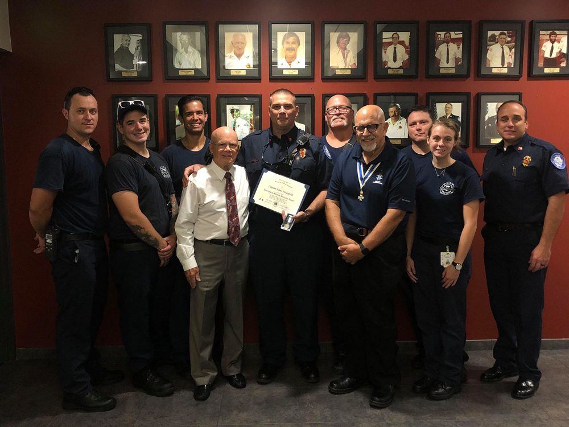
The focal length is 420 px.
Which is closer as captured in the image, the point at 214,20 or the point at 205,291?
the point at 205,291

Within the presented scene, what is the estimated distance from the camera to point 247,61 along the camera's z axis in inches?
137

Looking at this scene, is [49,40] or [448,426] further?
[49,40]

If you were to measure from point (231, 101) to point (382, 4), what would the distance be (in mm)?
1492

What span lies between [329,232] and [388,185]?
74cm

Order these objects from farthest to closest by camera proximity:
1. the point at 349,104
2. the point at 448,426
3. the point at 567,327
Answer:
1. the point at 567,327
2. the point at 349,104
3. the point at 448,426

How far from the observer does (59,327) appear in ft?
9.23

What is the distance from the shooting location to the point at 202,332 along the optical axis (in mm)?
2949

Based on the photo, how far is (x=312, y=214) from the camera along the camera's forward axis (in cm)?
298

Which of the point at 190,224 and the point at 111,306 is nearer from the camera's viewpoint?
the point at 190,224

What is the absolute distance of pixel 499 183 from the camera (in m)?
2.96

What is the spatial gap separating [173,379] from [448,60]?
343 centimetres

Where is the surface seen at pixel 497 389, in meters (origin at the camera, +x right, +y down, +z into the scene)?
(1.56, 1.29, 3.04)

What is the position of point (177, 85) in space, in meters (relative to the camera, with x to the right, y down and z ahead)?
(-0.90, -1.08, 3.50)

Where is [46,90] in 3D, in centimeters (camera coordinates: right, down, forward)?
(-198, -102, 345)

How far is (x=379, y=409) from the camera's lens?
2799mm

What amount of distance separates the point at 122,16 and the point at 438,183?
9.32 ft

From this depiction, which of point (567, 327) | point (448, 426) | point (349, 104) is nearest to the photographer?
point (448, 426)

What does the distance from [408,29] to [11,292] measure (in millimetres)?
4075

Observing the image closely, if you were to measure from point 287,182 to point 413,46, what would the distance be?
168 centimetres

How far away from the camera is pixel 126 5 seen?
11.2 feet

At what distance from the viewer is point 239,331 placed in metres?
3.07

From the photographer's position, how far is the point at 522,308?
292cm
